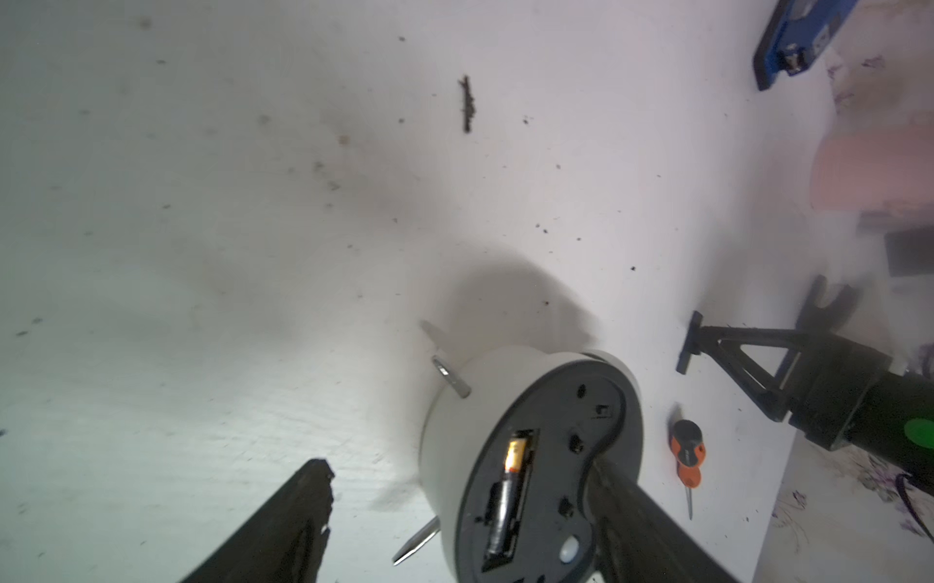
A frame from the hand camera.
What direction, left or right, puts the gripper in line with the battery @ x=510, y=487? right
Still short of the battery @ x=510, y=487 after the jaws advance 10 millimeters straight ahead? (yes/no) yes
